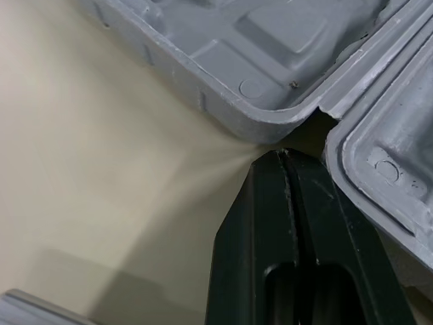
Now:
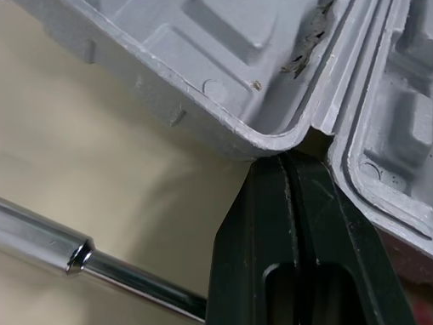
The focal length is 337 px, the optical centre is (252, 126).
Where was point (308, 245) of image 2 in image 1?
on the gripper
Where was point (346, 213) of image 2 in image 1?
on the gripper
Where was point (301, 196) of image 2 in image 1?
on the gripper
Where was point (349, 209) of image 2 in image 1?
on the gripper
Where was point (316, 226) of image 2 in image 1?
on the gripper
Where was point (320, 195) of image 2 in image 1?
on the gripper
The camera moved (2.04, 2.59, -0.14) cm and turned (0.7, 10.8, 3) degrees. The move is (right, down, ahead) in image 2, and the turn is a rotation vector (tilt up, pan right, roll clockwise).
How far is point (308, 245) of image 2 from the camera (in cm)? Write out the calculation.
In image 1: it moves with the camera, so can't triangulate
Estimated depth ≈ 5.9 cm
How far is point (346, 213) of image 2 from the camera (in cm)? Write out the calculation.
In image 1: it moves with the camera, so can't triangulate
Estimated depth ≈ 6.6 cm
